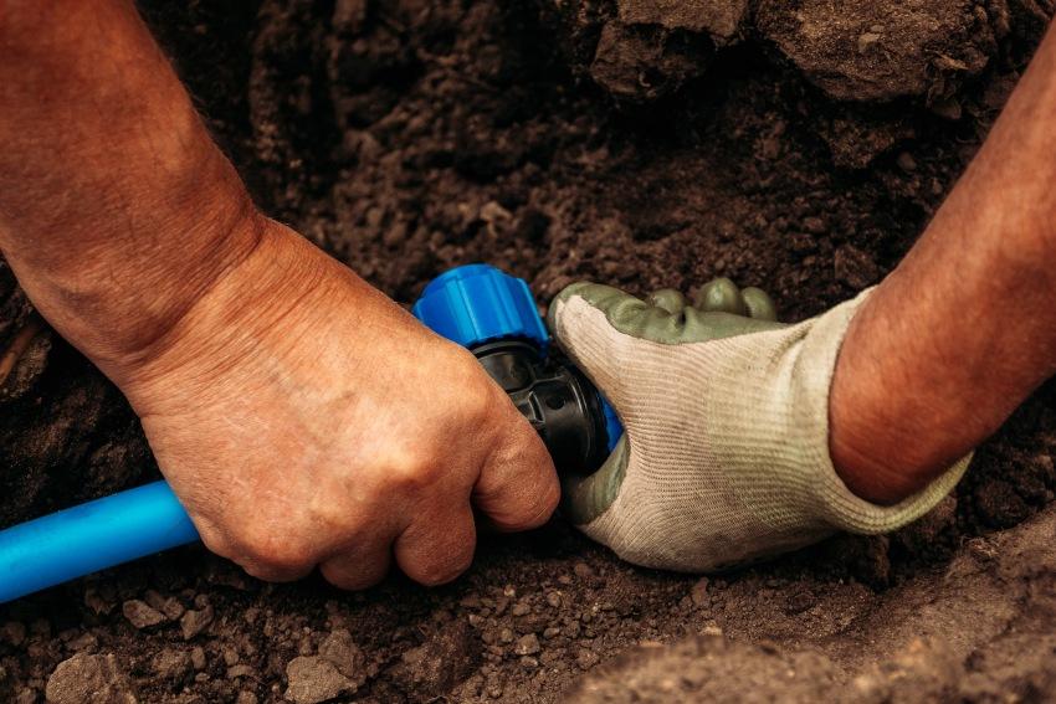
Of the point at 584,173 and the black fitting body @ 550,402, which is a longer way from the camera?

It would be the point at 584,173.

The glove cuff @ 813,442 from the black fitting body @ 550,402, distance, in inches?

They're about 4.3 inches apart.

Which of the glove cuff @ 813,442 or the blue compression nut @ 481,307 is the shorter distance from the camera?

It looks like the glove cuff is nearer.

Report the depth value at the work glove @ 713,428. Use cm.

Its depth is about 47.6 centimetres.

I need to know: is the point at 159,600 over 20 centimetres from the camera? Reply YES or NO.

YES.

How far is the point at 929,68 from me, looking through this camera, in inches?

I'd estimate 20.9 inches.

